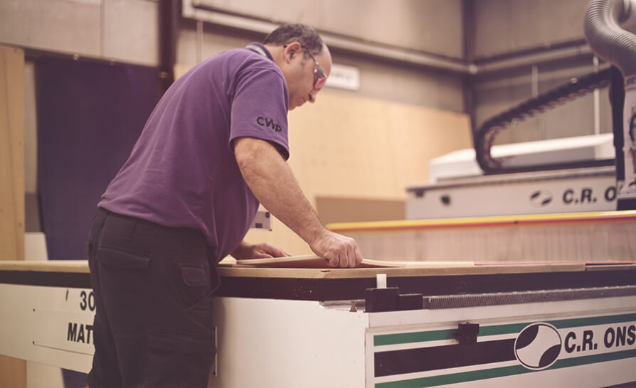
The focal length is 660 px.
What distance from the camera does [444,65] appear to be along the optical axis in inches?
278

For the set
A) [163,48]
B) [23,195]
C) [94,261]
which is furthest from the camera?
[163,48]

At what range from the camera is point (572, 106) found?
6598mm

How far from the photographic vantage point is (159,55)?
5.12 m

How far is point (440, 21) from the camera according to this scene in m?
7.17

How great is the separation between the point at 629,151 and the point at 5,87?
11.5 ft

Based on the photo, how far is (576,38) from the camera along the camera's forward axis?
648cm

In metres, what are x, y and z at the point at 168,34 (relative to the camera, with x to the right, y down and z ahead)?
(-1.15, -1.23, 5.10)

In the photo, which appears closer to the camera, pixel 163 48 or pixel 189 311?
pixel 189 311

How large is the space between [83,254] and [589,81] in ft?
10.7

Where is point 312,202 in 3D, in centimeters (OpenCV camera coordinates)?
(-5, 7, 562)

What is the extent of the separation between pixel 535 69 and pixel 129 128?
13.9ft

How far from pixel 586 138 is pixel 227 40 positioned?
296cm

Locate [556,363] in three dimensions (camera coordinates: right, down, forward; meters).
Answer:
(0.58, 0.41, 1.62)

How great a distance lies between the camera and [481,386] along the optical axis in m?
1.46

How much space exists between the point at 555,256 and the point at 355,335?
1.97m

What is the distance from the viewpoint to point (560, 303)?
162 centimetres

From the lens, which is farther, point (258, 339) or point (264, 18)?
point (264, 18)

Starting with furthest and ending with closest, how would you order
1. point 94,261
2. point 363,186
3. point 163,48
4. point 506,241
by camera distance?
point 363,186, point 163,48, point 506,241, point 94,261

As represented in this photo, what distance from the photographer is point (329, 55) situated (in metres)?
1.97

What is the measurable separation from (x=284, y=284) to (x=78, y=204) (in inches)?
131

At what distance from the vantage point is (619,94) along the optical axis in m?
2.91

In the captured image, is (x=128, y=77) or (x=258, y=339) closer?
(x=258, y=339)
